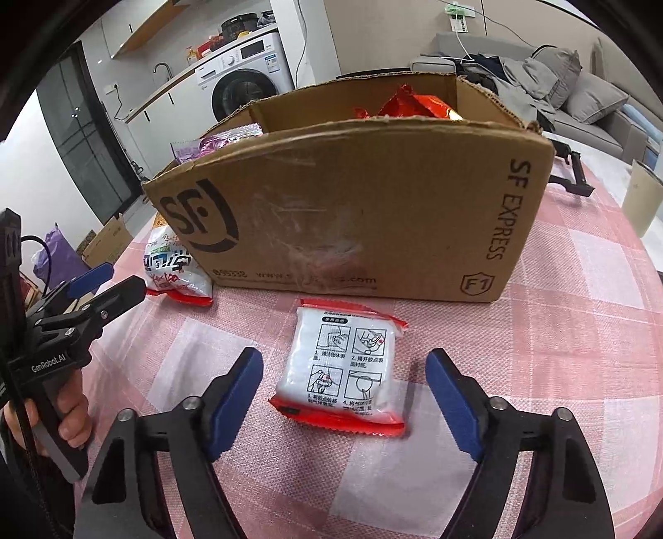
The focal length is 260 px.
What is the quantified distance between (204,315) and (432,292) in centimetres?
16.6

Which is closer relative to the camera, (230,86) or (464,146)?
(464,146)

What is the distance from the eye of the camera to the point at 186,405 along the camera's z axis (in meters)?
0.07

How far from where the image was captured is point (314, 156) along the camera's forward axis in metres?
0.09

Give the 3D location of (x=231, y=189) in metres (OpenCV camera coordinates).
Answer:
(-0.053, -0.046, 0.106)

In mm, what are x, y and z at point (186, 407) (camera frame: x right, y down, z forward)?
(-52, 40, 66)

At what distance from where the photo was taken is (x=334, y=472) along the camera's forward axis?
10.1 cm

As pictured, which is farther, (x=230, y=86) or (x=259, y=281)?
(x=230, y=86)

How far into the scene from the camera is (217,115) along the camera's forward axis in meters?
1.26

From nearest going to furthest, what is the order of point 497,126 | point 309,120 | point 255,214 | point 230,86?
point 497,126 → point 255,214 → point 309,120 → point 230,86

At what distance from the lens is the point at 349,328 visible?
4.79 inches

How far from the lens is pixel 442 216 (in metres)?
0.10

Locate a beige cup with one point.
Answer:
(640,199)

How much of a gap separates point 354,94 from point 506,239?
0.19m

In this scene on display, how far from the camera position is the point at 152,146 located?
1.63 meters

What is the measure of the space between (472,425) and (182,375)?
180mm

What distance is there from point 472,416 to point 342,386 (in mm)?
59

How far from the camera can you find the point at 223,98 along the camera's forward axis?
1160 mm
